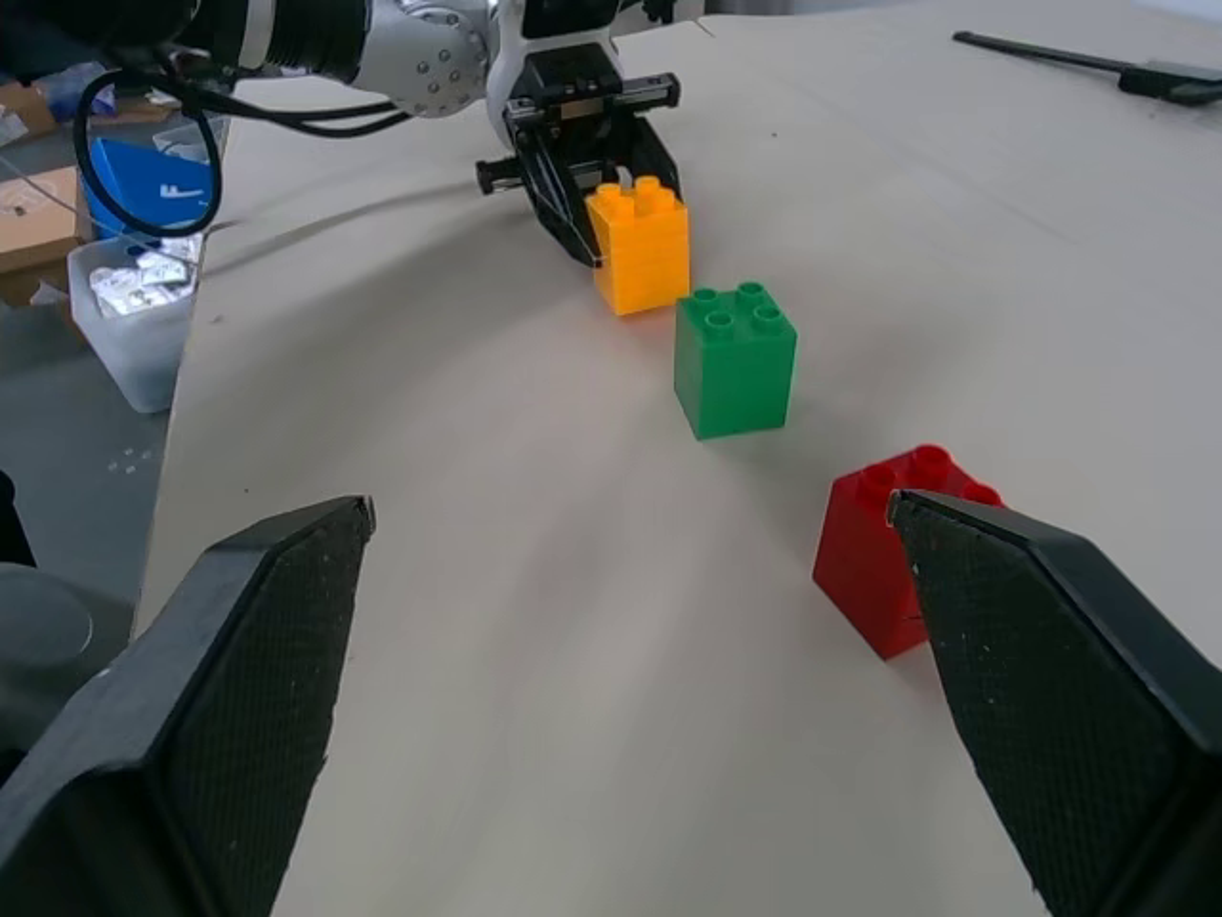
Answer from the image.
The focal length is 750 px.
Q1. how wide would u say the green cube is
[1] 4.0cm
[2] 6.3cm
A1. 1

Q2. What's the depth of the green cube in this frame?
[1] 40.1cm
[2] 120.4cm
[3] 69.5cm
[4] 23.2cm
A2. 4

